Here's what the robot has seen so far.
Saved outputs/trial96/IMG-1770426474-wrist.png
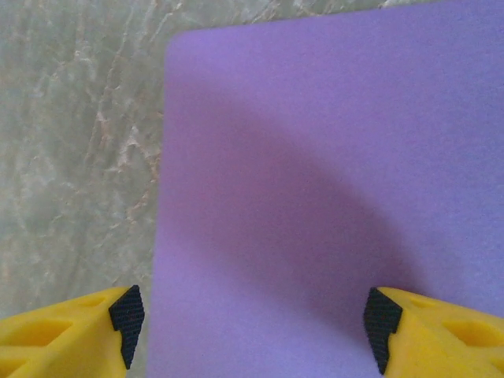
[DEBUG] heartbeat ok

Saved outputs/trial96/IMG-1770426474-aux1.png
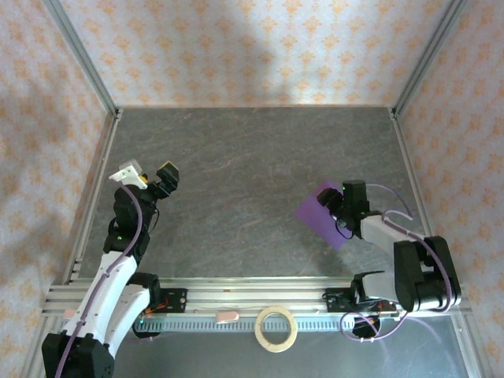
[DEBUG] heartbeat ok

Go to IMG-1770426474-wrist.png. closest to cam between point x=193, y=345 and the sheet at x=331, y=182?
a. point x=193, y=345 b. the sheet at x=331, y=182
b
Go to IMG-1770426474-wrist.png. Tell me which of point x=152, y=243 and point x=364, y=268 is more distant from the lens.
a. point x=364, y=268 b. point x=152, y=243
b
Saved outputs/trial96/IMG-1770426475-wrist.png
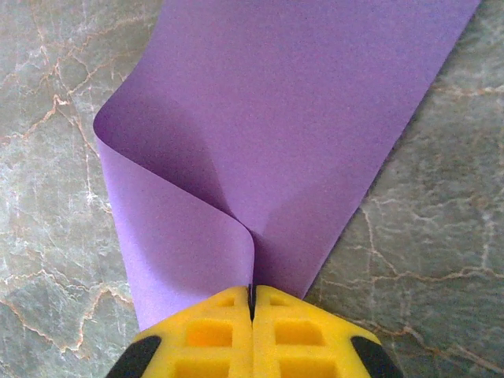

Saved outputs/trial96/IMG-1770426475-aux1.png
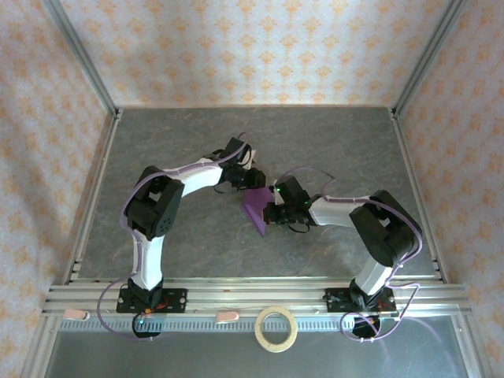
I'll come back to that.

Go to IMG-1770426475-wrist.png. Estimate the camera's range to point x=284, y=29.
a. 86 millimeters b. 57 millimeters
a
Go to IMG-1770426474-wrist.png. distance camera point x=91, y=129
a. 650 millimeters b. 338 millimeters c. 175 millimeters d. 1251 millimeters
c
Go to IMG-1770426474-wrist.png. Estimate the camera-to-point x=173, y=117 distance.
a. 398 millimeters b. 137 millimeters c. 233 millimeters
b
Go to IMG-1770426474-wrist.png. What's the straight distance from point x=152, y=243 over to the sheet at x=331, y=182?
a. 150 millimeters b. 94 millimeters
b
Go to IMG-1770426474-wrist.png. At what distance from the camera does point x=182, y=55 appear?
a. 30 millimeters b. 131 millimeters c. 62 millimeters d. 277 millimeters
b
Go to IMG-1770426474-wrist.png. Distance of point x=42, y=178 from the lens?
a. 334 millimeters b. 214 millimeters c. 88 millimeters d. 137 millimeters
b
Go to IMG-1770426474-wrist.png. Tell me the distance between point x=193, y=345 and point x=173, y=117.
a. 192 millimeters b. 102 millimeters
b
